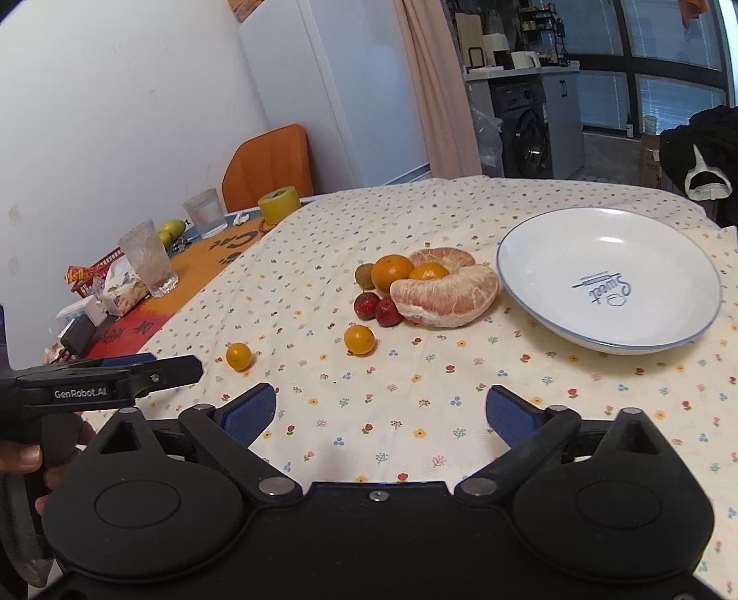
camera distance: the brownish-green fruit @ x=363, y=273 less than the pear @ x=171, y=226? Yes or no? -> yes
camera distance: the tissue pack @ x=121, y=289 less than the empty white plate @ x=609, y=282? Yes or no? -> no
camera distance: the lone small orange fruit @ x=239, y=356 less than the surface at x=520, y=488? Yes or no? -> no
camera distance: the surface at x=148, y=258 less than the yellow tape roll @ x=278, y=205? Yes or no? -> yes
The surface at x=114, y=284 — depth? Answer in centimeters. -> 50.7 centimeters
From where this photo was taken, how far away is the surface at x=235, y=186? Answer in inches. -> 50.0 inches
